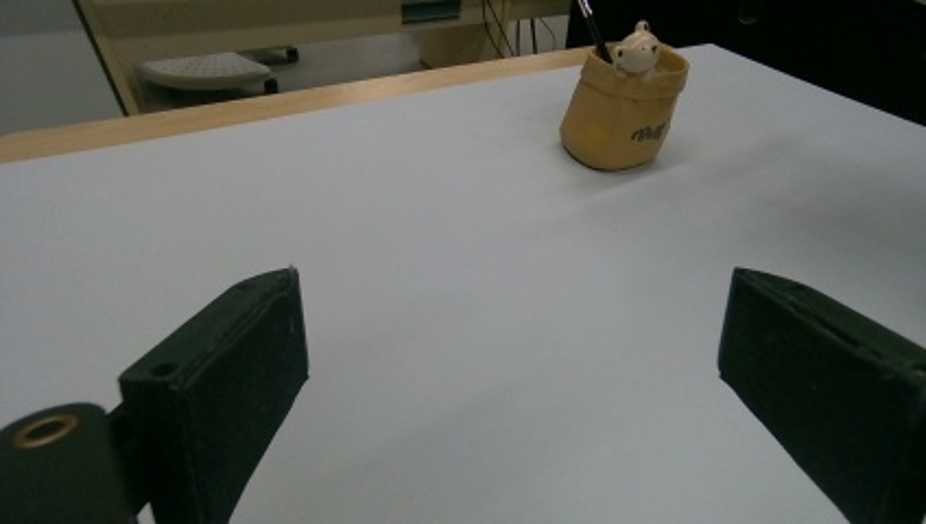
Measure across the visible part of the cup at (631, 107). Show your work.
Physical size ~ 7.5 cm
Opposite edges: (577, 87), (669, 122)
Size in pixels = sqrt((669 - 577)**2 + (122 - 87)**2) = 98 px
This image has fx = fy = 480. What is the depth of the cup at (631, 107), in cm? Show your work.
Distance from the camera = focal length * physical size / size in pixels = 480 * 7.5 / 98 = 36.7 cm
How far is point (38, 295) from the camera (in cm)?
24.3
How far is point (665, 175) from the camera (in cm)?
37.9
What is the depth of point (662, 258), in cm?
30.0
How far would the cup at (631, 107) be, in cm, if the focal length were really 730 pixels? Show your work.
Distance from the camera = focal length * physical size / size in pixels = 730 * 7.5 / 98 = 55.9 cm
